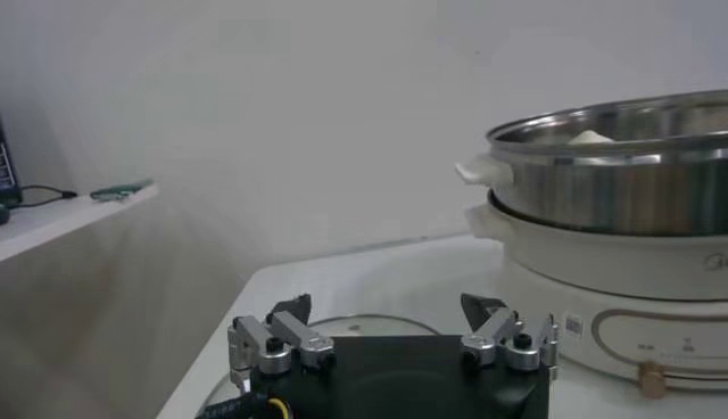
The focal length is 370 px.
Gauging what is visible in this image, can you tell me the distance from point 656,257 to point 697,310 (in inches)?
2.02

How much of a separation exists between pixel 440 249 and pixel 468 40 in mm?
361

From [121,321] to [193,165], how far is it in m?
0.392

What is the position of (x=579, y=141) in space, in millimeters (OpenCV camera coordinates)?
(249, -84, 436)

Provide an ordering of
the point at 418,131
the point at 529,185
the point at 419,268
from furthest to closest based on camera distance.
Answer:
the point at 418,131
the point at 419,268
the point at 529,185

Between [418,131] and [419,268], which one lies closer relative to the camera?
[419,268]

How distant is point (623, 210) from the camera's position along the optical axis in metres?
0.277

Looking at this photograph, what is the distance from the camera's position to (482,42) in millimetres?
625

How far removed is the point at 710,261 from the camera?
26.7 centimetres

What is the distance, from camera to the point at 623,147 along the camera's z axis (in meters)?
0.264

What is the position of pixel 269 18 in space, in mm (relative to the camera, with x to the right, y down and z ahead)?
(-165, -325, 622)

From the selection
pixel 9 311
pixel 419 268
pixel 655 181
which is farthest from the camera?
pixel 9 311

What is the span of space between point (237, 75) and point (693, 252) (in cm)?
65.8

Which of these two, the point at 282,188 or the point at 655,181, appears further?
the point at 282,188

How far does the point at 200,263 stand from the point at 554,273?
65.9 centimetres

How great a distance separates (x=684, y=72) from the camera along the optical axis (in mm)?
633

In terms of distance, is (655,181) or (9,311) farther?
(9,311)

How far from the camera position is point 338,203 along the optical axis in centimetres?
71.4

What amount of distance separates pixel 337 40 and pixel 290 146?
0.199 m

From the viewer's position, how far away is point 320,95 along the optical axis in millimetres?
657

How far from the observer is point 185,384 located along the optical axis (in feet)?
1.434

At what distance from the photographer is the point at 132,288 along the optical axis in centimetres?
77.1

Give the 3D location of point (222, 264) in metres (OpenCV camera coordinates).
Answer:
(-0.294, 0.104, 0.755)
